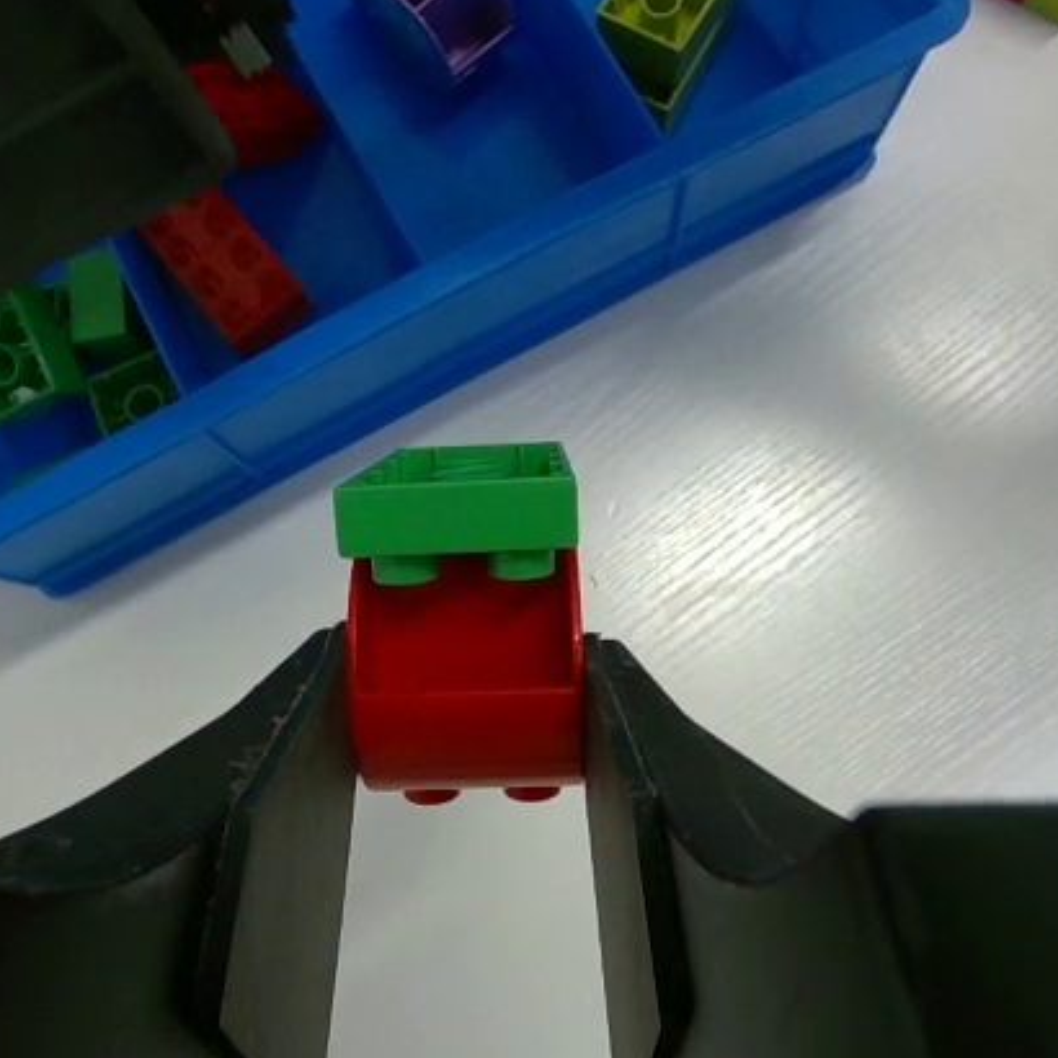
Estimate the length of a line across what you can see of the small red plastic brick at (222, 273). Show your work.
True size ≈ 3.1 cm
Endpoints: (194, 296), (265, 240)
Apparent size = √((265 − 194)² + (296 − 240)²) = 90 px
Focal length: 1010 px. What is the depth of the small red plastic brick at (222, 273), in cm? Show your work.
Distance = focal length × true size ÷ apparent size = 1010 × 3.1 ÷ 90 = 34.8 cm
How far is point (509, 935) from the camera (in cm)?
32.2
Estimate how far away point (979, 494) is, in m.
0.340
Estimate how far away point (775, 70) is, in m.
0.372
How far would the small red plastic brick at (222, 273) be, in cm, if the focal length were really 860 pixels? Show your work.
Distance = focal length × true size ÷ apparent size = 860 × 3.1 ÷ 90 = 29.6 cm
